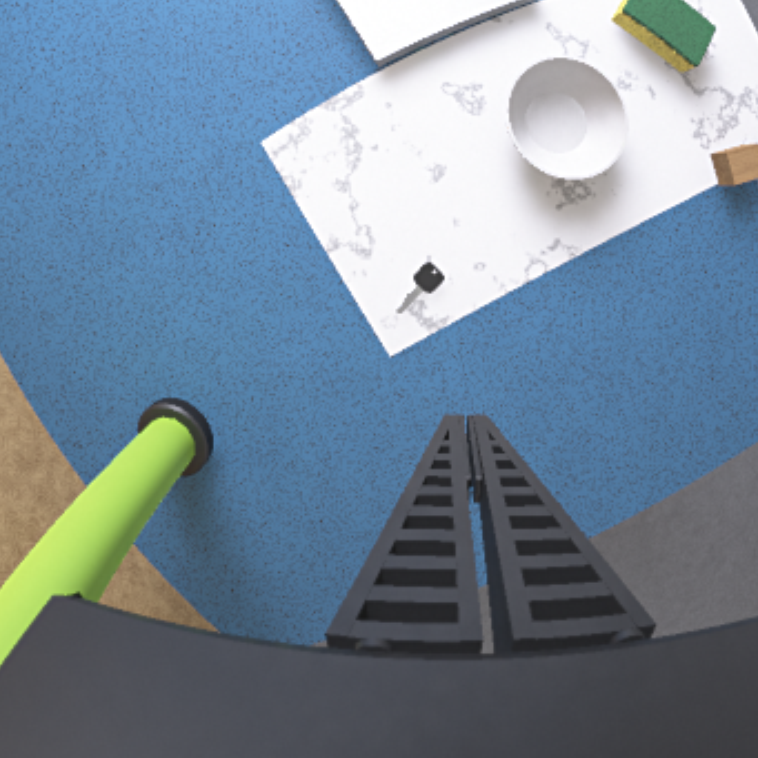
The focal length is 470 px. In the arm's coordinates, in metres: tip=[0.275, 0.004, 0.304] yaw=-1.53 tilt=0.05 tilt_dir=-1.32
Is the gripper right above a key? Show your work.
Key: at (423, 283)
Where the gripper would land: (428, 279)
Offset right in the image ≈ -0.004 m
Offset up in the image ≈ -0.004 m
Image right, in the arm's axes = (cos(yaw), sin(yaw)) = (cos(-1.53), sin(-1.53)) = (0.041, -0.999)
Image up, in the arm's axes = (-sin(yaw), cos(yaw)) = (0.999, 0.041)
Move = offset right * image right + offset up * image up = -0.004 * (0.041, -0.999) + (-0.004) * (0.999, 0.041) = (-0.004, 0.004) m
Goal = tip + move = (0.275, 0.004) + (-0.004, 0.004) = (0.271, 0.008) m
Distance to move = sqrt((-0.004)^2 + 0.004^2) = 0.006 m
Lined up (within 0.02 m)? 0.006 < 0.02, so yes
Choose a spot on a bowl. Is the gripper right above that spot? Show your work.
Bowl: at (565, 116)
Where the gripper would land: (428, 279)
Offset right in the image ≈ 0.124 m
Offset up in the image ≈ 0.159 m
Image right, in the arm's axes = (cos(yaw), sin(yaw)) = (cos(-1.53), sin(-1.53)) = (0.041, -0.999)
Image up, in the arm's axes = (-sin(yaw), cos(yaw)) = (0.999, 0.041)
Move = offset right * image right + offset up * image up = 0.124 * (0.041, -0.999) + 0.159 * (0.999, 0.041) = (0.164, -0.117) m
Goal = tip + move = (0.275, 0.004) + (0.164, -0.117) = (0.439, -0.113) m
Distance to move = sqrt(0.164^2 + (-0.117)^2) = 0.201 m
Lined up (within 0.02 m)? 0.201 >= 0.02, so no
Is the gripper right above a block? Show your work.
Block: at (739, 163)
Where the gripper would land: (428, 279)
Offset right in the image ≈ 0.305 m
Offset up in the image ≈ 0.140 m
Image right, in the arm's axes = (cos(yaw), sin(yaw)) = (cos(-1.53), sin(-1.53)) = (0.041, -0.999)
Image up, in the arm's axes = (-sin(yaw), cos(yaw)) = (0.999, 0.041)
Move = offset right * image right + offset up * image up = 0.305 * (0.041, -0.999) + 0.140 * (0.999, 0.041) = (0.152, -0.299) m
Goal = tip + move = (0.275, 0.004) + (0.152, -0.299) = (0.427, -0.295) m
Distance to move = sqrt(0.152^2 + (-0.299)^2) = 0.335 m
Lined up (within 0.02 m)? 0.335 >= 0.02, so no
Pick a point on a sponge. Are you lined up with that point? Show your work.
Sponge: at (665, 23)
Where the gripper would land: (428, 279)
Offset right in the image ≈ 0.216 m
Offset up in the image ≈ 0.265 m
Image right, in the arm's axes = (cos(yaw), sin(yaw)) = (cos(-1.53), sin(-1.53)) = (0.041, -0.999)
Image up, in the arm's axes = (-sin(yaw), cos(yaw)) = (0.999, 0.041)
Move = offset right * image right + offset up * image up = 0.216 * (0.041, -0.999) + 0.265 * (0.999, 0.041) = (0.274, -0.205) m
Goal = tip + move = (0.275, 0.004) + (0.274, -0.205) = (0.549, -0.201) m
Distance to move = sqrt(0.274^2 + (-0.205)^2) = 0.342 m
Lined up (within 0.02 m)? 0.342 >= 0.02, so no
